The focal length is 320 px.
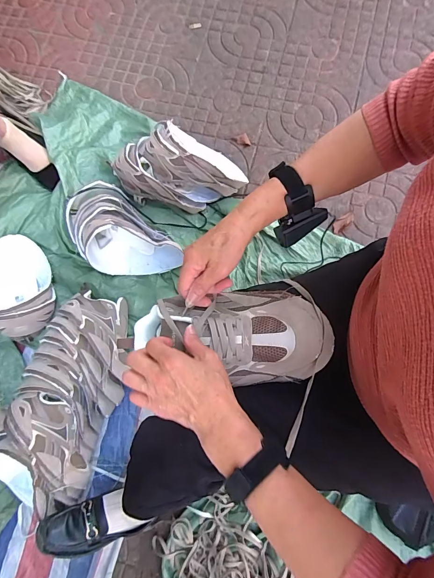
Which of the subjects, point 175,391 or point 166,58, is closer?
point 175,391

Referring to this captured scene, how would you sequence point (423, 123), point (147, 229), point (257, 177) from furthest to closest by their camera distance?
point (257, 177) > point (147, 229) > point (423, 123)

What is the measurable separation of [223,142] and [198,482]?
2.818ft

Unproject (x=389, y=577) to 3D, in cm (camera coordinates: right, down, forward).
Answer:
(13.0, 21.8, 22.5)

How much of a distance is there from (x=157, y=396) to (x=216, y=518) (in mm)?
521

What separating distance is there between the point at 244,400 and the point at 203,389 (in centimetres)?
12.1

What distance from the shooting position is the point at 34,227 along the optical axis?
91.8 cm

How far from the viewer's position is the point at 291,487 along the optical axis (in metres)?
0.279

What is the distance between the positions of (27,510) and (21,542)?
7.1cm

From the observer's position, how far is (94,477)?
739 millimetres

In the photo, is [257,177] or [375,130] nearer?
[375,130]

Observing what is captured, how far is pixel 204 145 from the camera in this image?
0.929 meters

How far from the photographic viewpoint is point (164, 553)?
670mm

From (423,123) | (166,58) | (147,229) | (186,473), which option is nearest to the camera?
(423,123)

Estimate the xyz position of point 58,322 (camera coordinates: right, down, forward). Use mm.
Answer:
(-342, 76, 726)

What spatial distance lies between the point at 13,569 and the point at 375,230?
1.177 meters

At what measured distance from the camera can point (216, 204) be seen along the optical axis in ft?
2.930

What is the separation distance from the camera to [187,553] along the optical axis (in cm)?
68.0

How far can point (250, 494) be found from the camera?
0.923 feet

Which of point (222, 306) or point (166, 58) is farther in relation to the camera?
point (166, 58)

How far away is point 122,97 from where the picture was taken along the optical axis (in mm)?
1024

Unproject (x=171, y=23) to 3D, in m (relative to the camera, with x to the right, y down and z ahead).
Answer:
(-0.136, -0.820, 1.068)

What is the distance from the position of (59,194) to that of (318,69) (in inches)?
32.62
